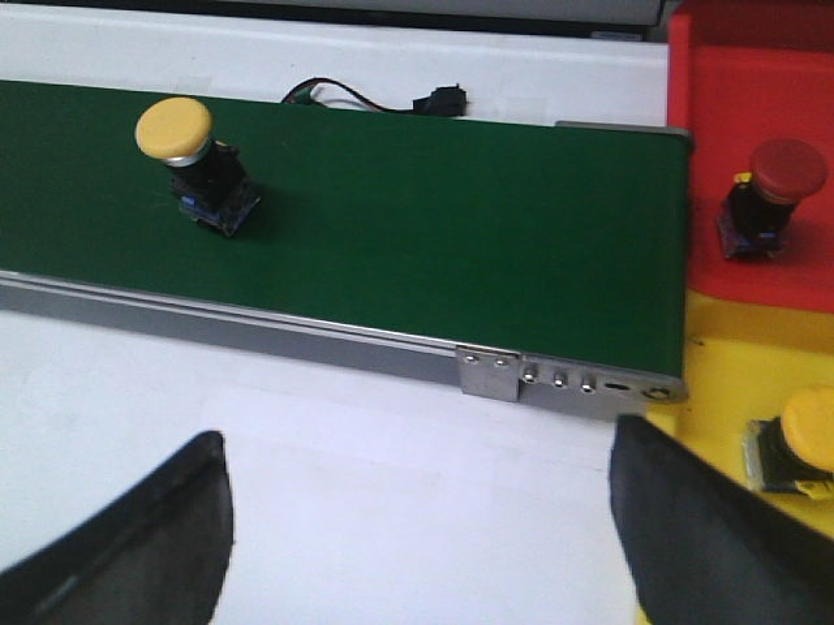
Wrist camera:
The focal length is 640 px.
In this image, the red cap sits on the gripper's right.
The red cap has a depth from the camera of 34.1 cm.
